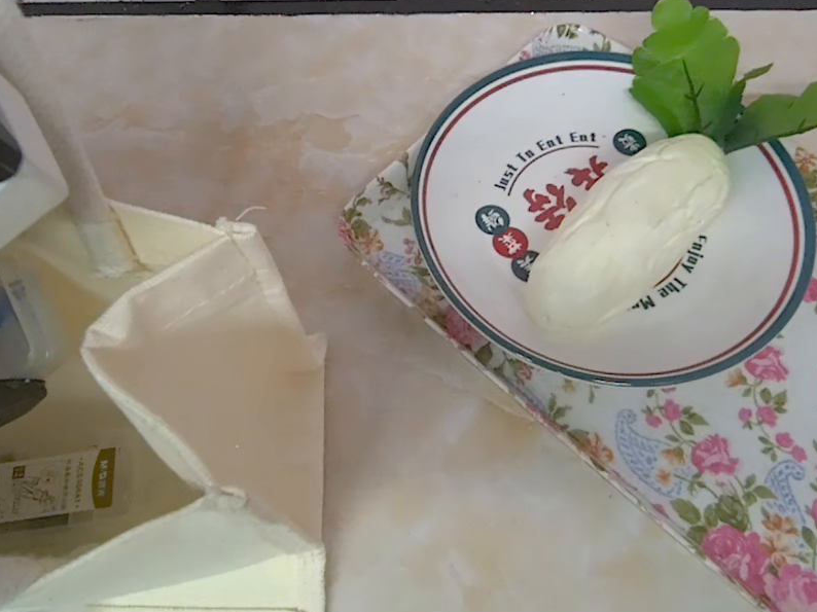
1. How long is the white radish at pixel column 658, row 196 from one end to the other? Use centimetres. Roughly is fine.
12cm
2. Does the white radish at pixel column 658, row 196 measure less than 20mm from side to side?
No
